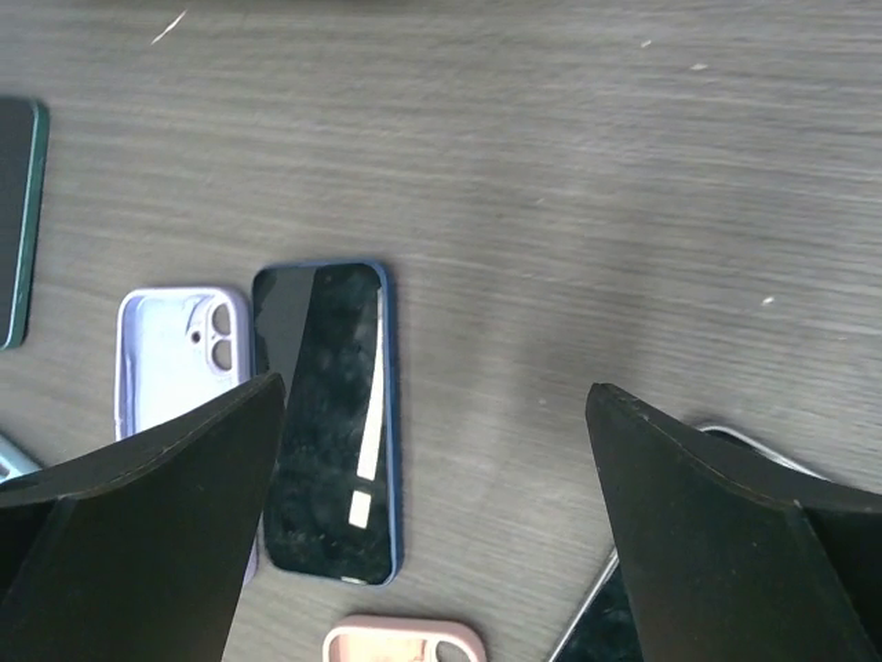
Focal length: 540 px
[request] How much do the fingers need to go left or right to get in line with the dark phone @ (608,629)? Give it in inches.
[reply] 2.7 inches to the right.
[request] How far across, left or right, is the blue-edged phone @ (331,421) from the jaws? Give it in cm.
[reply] 4.8 centimetres to the left.
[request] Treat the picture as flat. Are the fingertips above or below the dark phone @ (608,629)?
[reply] Above.
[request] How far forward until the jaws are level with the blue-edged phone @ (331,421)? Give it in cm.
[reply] 4.3 centimetres.
